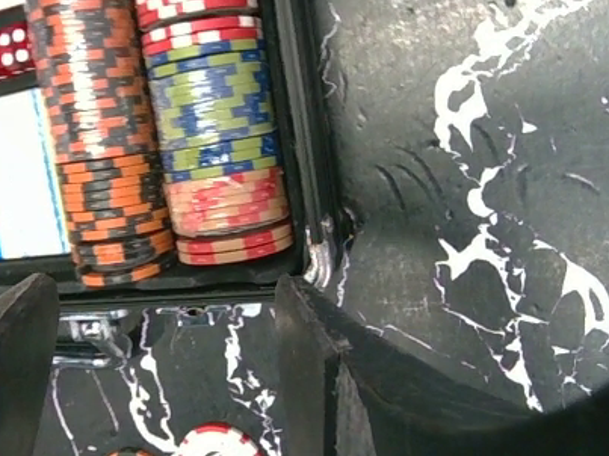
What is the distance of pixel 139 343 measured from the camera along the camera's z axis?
278 mm

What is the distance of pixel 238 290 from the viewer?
0.221 meters

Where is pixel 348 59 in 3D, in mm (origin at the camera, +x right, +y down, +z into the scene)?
(14, -59, 232)

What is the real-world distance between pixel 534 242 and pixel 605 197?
0.025 metres

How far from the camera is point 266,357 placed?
0.865ft

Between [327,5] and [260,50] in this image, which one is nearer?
[260,50]

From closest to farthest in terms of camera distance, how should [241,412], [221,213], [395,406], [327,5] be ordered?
1. [395,406]
2. [221,213]
3. [327,5]
4. [241,412]

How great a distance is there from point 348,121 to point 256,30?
51mm

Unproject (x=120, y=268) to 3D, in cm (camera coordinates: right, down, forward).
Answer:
(-6.4, 1.4, 22.1)

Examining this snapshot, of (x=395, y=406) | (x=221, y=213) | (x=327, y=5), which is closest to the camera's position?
(x=395, y=406)

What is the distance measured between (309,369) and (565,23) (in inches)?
6.27

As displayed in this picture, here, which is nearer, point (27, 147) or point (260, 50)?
point (260, 50)

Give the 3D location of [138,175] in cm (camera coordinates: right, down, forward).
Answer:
(-5.7, -1.8, 21.9)

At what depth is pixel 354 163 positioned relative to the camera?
0.239 meters

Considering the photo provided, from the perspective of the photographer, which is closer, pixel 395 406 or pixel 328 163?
pixel 395 406

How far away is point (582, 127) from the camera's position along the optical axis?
0.219 metres

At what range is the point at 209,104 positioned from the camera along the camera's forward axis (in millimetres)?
199

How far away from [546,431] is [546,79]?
7.62 inches

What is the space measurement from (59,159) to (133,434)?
0.137 metres

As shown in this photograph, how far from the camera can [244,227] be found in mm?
206

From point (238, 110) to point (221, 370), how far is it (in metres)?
0.118

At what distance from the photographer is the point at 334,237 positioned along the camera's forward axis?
0.727 ft

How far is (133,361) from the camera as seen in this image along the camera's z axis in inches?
11.05
